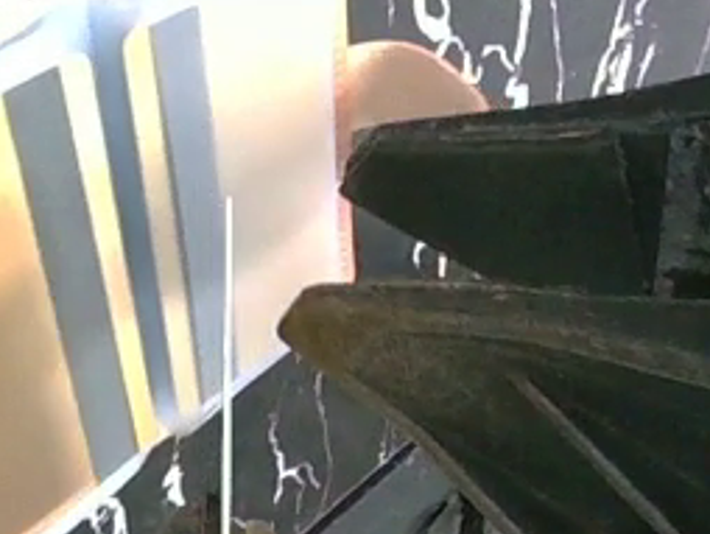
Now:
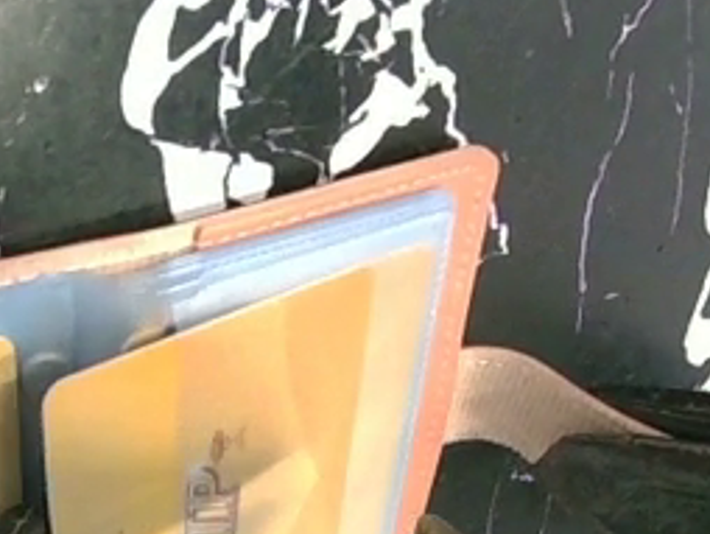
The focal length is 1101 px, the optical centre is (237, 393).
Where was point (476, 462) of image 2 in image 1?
hidden
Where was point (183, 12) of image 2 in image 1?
out of view
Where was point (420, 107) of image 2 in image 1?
out of view
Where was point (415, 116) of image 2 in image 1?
out of view
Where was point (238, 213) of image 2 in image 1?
out of view
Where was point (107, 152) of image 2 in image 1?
out of view
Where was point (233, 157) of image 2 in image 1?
out of view
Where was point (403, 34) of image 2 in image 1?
out of view
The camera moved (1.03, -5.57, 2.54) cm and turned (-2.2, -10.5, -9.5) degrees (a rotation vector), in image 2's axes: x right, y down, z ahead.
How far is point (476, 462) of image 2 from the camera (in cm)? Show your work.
In image 1: hidden, so can't triangulate
Depth ≈ 22.5 cm
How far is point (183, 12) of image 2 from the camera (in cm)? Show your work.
In image 1: out of view, so can't triangulate
Depth ≈ 12.9 cm
